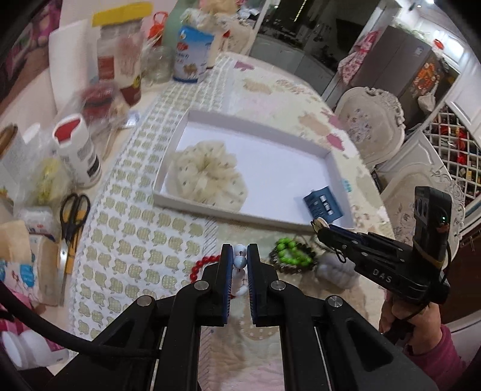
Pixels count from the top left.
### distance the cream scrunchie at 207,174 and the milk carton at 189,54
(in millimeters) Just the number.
377

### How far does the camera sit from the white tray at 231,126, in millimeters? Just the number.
361

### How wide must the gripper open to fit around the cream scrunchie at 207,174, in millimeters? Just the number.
108

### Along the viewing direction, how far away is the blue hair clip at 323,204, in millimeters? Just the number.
314

